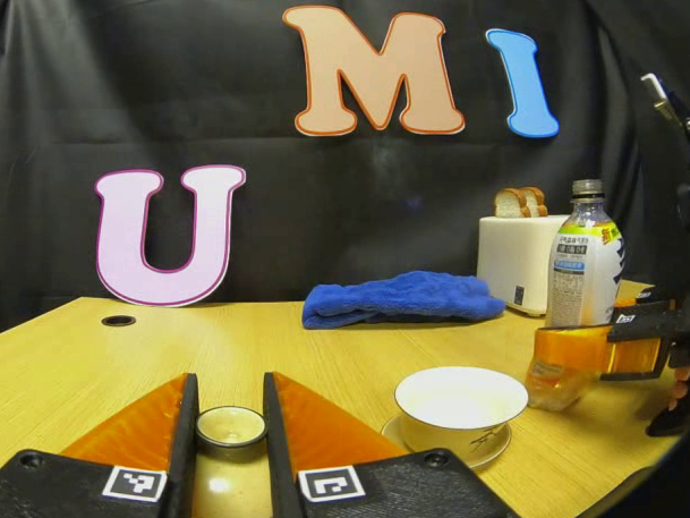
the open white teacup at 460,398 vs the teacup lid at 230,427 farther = open white teacup
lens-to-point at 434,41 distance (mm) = 709
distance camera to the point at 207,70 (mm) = 641
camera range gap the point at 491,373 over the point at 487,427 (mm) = 59
